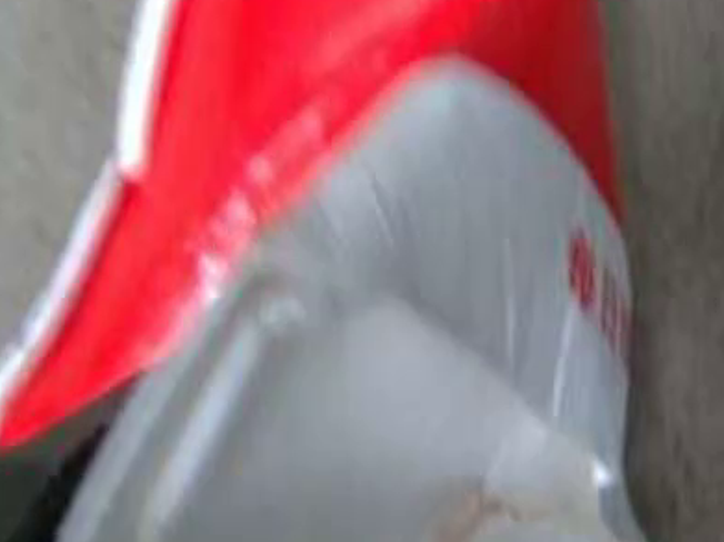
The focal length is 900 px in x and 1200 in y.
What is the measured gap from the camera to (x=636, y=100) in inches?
6.49

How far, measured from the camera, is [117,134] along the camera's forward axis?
17.8 centimetres

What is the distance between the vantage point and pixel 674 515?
153 millimetres

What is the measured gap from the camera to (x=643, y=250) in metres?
0.161

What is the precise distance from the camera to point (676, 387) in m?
0.157

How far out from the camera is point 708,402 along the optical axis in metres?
0.156

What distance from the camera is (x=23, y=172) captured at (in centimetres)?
17.7

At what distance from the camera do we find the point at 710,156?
0.162 m
